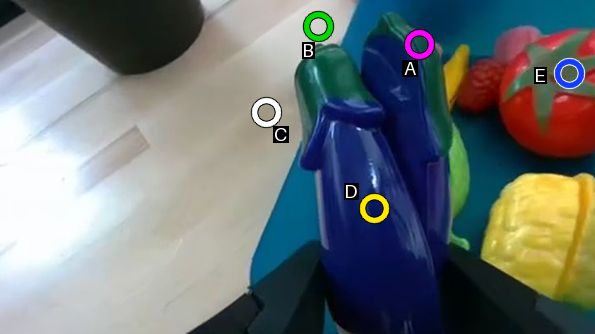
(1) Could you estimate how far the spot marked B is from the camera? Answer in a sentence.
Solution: The range from the camera to the spot marked B is 266 millimetres.
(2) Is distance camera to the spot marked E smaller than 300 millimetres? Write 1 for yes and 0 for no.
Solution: 1
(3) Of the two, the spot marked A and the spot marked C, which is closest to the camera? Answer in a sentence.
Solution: Comparing the spot marked A and the spot marked C, the smaller distance from the camera belongs to the spot marked A.
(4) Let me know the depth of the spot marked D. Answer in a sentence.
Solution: In camera coordinates, the spot marked D has a depth of 81 millimetres.
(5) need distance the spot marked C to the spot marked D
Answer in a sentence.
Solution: The distance of the spot marked C from the spot marked D is about 166 millimetres.
